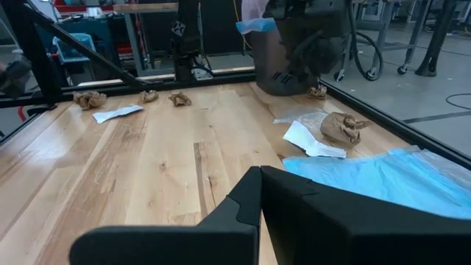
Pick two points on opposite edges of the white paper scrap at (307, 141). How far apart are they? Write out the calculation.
Real size ≈ 8.8 cm
Endpoints: (288, 129), (332, 156)
Apparent size = √((332 - 288)² + (156 - 129)²) = 52 px
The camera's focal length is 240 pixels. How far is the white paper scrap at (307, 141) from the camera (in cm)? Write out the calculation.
Depth = focal length · real size / apparent size = 240 · 8.8 / 52 = 40.6 cm
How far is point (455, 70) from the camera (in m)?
3.407
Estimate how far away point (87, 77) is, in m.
2.581
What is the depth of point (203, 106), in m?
0.591
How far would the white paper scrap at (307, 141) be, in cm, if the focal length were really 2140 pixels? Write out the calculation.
Depth = focal length · real size / apparent size = 2140 · 8.8 / 52 = 362.2 cm
